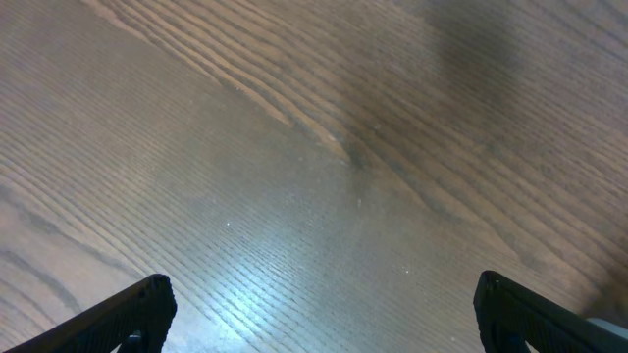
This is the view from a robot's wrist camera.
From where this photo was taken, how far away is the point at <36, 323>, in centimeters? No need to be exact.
29 centimeters, roughly.

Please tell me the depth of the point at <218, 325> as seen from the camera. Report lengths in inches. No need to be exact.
About 11 inches from the camera.

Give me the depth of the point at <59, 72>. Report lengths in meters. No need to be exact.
Its depth is about 0.30 meters.

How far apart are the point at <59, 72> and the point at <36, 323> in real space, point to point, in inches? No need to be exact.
They're about 9 inches apart.

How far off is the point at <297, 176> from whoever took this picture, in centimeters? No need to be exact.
Close to 28 centimeters.

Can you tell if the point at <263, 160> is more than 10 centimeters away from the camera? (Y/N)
Y

